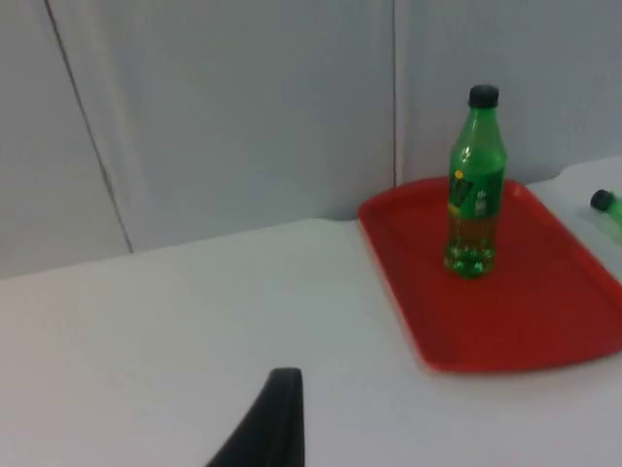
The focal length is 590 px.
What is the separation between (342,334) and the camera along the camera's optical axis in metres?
0.668

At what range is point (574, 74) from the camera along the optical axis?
0.846 m

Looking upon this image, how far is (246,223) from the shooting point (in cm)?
84.6

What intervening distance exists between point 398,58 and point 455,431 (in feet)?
1.511

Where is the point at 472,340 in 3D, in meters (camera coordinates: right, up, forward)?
(0.170, -0.103, 0.645)

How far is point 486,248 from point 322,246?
0.709 ft

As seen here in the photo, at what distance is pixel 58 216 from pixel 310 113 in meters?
0.347

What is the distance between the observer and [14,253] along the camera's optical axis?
0.774 m

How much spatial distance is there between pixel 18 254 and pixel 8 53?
260 millimetres

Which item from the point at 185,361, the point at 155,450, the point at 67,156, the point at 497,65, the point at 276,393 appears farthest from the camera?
the point at 497,65

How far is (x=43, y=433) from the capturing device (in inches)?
22.93

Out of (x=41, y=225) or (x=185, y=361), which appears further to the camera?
(x=41, y=225)

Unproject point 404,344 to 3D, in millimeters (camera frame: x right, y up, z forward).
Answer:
(98, -109, 648)

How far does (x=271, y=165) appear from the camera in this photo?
0.806 metres

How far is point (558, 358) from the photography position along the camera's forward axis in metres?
0.607

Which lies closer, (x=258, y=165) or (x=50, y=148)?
(x=50, y=148)

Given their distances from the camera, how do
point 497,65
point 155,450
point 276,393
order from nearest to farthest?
point 276,393
point 155,450
point 497,65

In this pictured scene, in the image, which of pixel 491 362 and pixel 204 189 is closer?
pixel 491 362

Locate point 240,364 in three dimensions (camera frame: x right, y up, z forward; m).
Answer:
(-0.080, -0.129, 0.640)

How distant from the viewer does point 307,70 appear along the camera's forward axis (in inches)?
29.36

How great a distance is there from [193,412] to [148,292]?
8.27 inches

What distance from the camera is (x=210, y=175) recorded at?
2.591 feet

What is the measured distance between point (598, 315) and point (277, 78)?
464 millimetres
